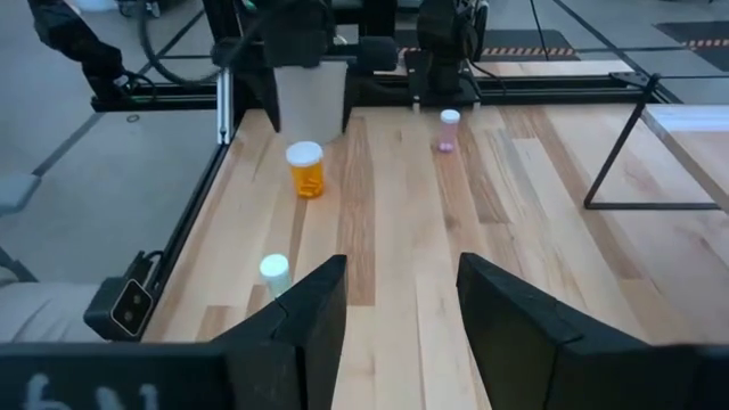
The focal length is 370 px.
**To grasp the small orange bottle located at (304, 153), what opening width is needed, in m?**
0.038

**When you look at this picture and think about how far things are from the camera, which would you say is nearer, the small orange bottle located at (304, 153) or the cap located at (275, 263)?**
cap

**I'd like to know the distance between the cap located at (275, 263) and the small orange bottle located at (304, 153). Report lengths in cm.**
16.7

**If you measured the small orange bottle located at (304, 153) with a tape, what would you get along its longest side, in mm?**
73

